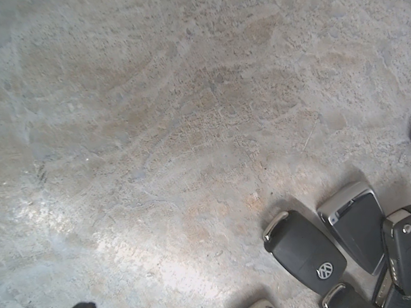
Prompt: I'd like to know the width of the car key at (305,251). Use a full sentence.
Response: The span of the car key at (305,251) from edge to edge is 0.032m.

